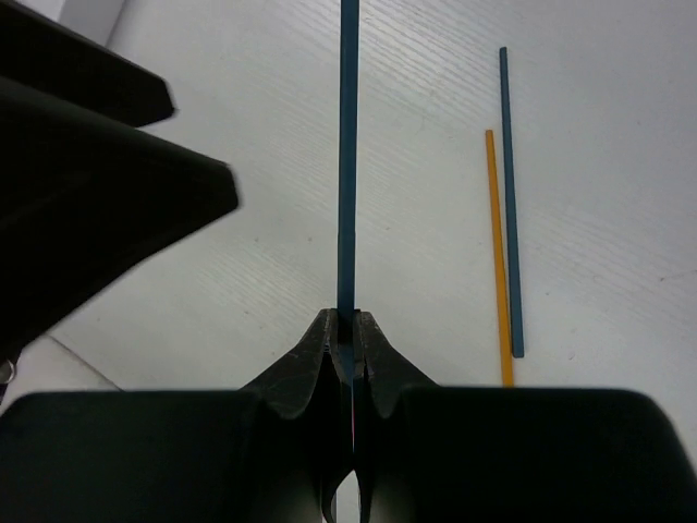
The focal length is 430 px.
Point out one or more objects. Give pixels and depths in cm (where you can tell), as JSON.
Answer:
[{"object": "slim teal utensil", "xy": [347, 163]}, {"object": "thin blue utensil", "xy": [509, 207], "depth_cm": 25.7}]

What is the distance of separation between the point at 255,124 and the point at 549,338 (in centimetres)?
23.4

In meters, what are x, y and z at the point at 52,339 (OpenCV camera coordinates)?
(-0.246, 0.067, 0.358)

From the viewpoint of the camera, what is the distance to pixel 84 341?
1.147ft

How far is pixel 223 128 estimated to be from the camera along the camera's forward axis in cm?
29.4

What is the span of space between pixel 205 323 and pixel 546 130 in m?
0.263

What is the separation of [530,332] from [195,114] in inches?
10.48

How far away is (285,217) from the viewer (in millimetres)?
293

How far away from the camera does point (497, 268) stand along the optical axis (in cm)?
26.4

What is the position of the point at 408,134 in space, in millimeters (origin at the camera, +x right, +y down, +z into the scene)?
(40, -78, 267)

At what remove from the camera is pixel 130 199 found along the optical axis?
9.1 centimetres

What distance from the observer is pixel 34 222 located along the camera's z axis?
0.081m

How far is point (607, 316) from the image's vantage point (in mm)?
254

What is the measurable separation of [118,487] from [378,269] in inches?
10.11

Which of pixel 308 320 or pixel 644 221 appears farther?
pixel 308 320

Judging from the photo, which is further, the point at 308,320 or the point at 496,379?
the point at 308,320

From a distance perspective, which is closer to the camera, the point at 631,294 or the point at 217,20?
the point at 631,294

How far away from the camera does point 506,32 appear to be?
0.806 ft
